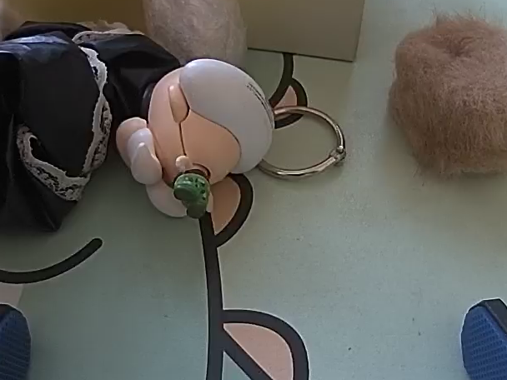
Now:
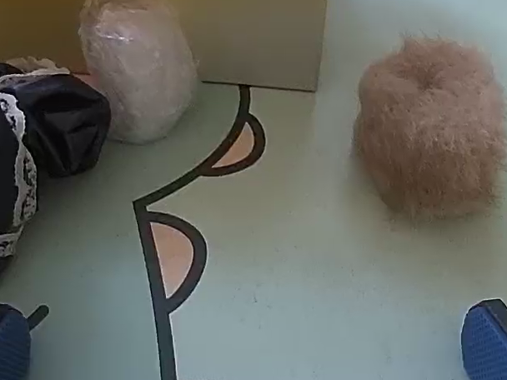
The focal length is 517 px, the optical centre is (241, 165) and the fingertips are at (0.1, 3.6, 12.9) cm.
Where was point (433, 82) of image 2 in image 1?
[463, 51]
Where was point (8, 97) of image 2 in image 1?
[88, 50]
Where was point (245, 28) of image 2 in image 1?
out of view
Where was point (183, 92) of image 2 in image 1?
[237, 54]
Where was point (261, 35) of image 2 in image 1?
[307, 5]
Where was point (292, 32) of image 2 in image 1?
[334, 7]
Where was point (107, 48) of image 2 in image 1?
[177, 8]
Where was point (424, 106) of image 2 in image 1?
[455, 70]
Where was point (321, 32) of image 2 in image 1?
[360, 9]
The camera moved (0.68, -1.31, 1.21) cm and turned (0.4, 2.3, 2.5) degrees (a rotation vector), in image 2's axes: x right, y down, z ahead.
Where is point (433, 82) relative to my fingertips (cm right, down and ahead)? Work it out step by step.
Match in image 1: (463, 51)
Lens distortion: too large to triangulate
Depth by eye ≈ 13.4 cm
Right of the camera ≈ 5.3 cm
Down from the camera ≈ -2.3 cm
From the fingertips = (right, down, depth) − fingertips = (5.3, -2.3, 13.4) − (0.1, 3.6, 12.9) = (5.2, -5.9, 0.5) cm
Would closing now pinch that exact spot? no
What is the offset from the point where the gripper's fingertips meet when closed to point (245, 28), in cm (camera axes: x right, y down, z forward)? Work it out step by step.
Match in image 1: out of view, so can't triangulate
Depth by eye ≈ 15.9 cm
Right of the camera = (x − centre x) × depth ÷ focal length = (245 − 241) × 15.9 ÷ 517 = 0.1 cm
Down from the camera = (y − centre y) × depth ÷ focal length = (28 − 165) × 15.9 ÷ 517 = -4.2 cm
From the fingertips = (right, down, depth) − fingertips = (0.1, -4.2, 15.9) − (0.1, 3.6, 12.9) = (0.0, -7.8, 3.0) cm
Would closing now pinch that exact spot? no
